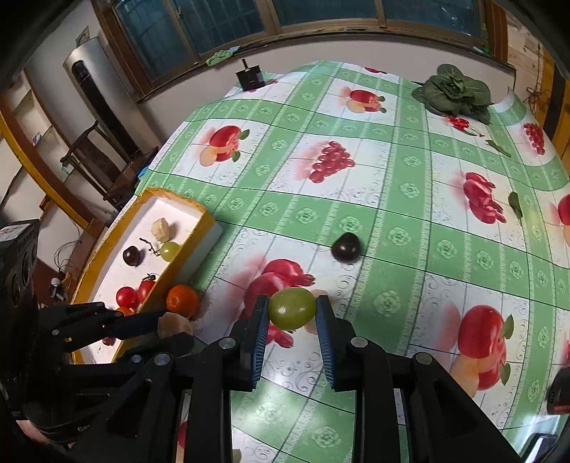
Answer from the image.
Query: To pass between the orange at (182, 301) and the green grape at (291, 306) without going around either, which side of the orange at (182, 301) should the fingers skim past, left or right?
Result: right
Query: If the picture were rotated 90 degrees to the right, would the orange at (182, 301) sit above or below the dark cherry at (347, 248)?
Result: above
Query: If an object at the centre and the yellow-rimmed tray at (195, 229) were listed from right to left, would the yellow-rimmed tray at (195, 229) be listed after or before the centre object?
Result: after
